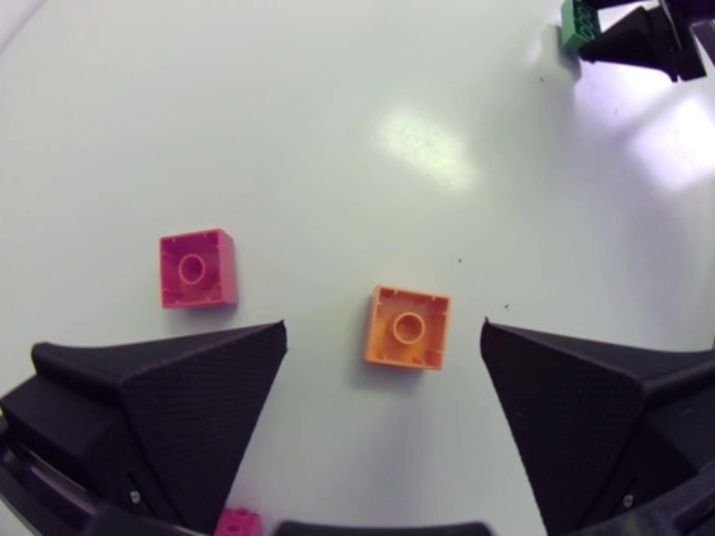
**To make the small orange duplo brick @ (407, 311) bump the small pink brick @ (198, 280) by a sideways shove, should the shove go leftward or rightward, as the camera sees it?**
Leftward

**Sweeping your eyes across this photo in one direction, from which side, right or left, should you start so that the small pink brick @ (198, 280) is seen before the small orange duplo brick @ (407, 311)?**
Left

